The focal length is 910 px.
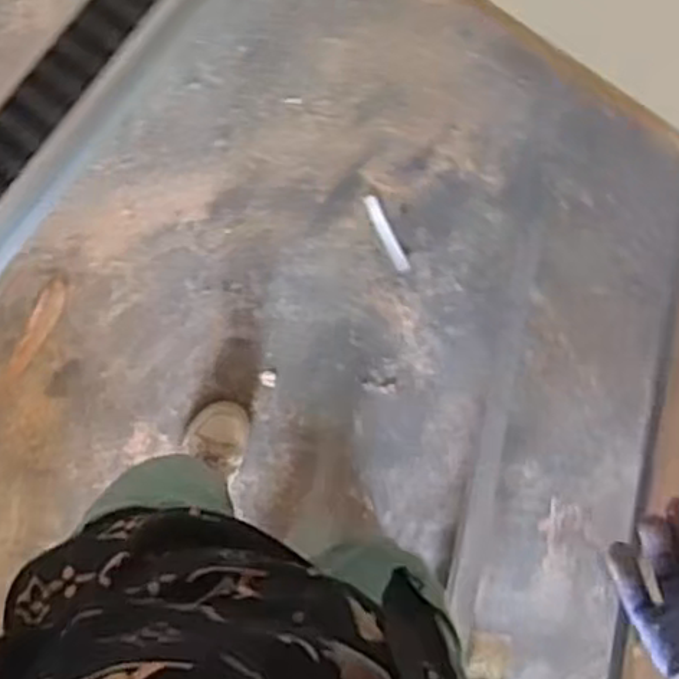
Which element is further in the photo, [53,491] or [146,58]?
[53,491]

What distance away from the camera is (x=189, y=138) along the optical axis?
1.220m

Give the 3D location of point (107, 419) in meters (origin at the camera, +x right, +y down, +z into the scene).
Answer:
(-0.321, 0.110, 1.240)

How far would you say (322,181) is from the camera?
126.0cm

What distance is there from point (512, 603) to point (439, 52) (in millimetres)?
772

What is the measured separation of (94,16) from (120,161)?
762 millimetres

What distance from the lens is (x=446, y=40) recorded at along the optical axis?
1265 mm

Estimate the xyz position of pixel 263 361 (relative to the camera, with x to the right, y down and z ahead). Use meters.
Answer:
(-0.105, 0.030, 1.260)

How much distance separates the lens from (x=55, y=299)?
122.6cm

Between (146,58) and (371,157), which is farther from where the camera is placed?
(371,157)

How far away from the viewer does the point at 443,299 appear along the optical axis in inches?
50.42

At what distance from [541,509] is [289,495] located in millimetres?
346

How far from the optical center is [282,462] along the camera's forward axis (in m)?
1.269

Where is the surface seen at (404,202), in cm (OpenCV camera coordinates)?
(9.0, -19.2, 126.6)

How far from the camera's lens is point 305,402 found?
1.275 meters

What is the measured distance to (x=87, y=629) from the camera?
35.9 cm

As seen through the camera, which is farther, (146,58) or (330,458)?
(330,458)

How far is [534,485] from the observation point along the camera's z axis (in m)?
1.293

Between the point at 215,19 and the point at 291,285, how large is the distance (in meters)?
0.383

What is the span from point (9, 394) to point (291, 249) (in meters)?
0.437

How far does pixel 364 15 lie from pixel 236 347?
19.66 inches
